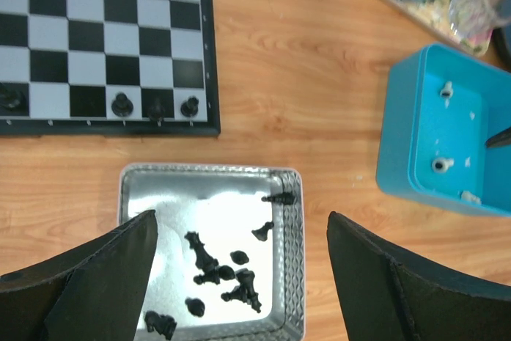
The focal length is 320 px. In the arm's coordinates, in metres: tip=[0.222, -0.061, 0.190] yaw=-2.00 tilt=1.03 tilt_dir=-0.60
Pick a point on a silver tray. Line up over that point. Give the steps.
Silver tray: at (203, 197)
Spot straight below the gripper: (192, 215)
Offset right in the picture ≈ 0.011 m
Offset up in the picture ≈ 0.018 m
Picture right, in the arm's axes = (cos(yaw), sin(yaw)) = (cos(-2.00), sin(-2.00)) = (-0.416, -0.909)
Picture up, in the arm's axes = (-sin(yaw), cos(yaw)) = (0.909, -0.416)
Move = offset right · picture right + offset up · picture up = 0.011 · (-0.416, -0.909) + 0.018 · (0.909, -0.416) = (0.012, -0.017) m
Target = tip + move = (0.222, -0.061) + (0.012, -0.017) = (0.234, -0.078) m
Length of the move = √(0.012² + (-0.017)²) = 0.021 m
Lined up before the move (within 0.02 m)? 0.021 ≥ 0.02, so no
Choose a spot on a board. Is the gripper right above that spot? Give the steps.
Board: at (71, 51)
Spot straight below the gripper: (192, 215)
Offset right in the picture ≈ -0.120 m
Offset up in the picture ≈ 0.149 m
Picture right, in the arm's axes = (cos(yaw), sin(yaw)) = (cos(-2.00), sin(-2.00)) = (-0.416, -0.909)
Picture up, in the arm's axes = (-sin(yaw), cos(yaw)) = (0.909, -0.416)
Move = offset right · picture right + offset up · picture up = -0.120 · (-0.416, -0.909) + 0.149 · (0.909, -0.416) = (0.185, 0.047) m
Target = tip + move = (0.222, -0.061) + (0.185, 0.047) = (0.407, -0.014) m
Length of the move = √(0.185² + 0.047²) = 0.191 m
Lined up (within 0.02 m)? 0.191 ≥ 0.02, so no
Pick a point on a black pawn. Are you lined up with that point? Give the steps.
Black pawn: at (121, 104)
Spot straight below the gripper: (192, 215)
Offset right in the picture ≈ -0.073 m
Offset up in the picture ≈ 0.102 m
Picture right, in the arm's axes = (cos(yaw), sin(yaw)) = (cos(-2.00), sin(-2.00)) = (-0.416, -0.909)
Picture up, in the arm's axes = (-sin(yaw), cos(yaw)) = (0.909, -0.416)
Move = offset right · picture right + offset up · picture up = -0.073 · (-0.416, -0.909) + 0.102 · (0.909, -0.416) = (0.123, 0.024) m
Target = tip + move = (0.222, -0.061) + (0.123, 0.024) = (0.345, -0.037) m
Length of the move = √(0.123² + 0.024²) = 0.125 m
Lined up (within 0.02 m)? 0.125 ≥ 0.02, so no
